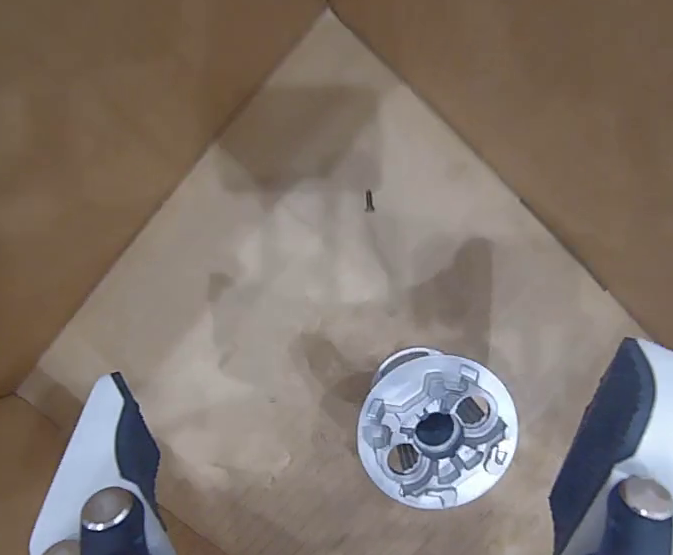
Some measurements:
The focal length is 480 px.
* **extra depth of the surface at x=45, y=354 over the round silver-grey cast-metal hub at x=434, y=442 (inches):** 1.8
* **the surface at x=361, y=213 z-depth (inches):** 8.3
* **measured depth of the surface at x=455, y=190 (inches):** 8.2
